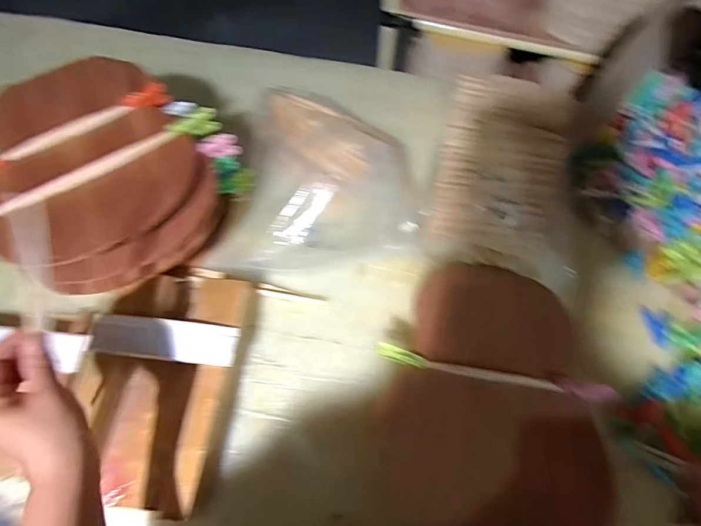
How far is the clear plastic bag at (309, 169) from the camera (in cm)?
62.2
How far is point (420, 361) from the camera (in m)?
0.43
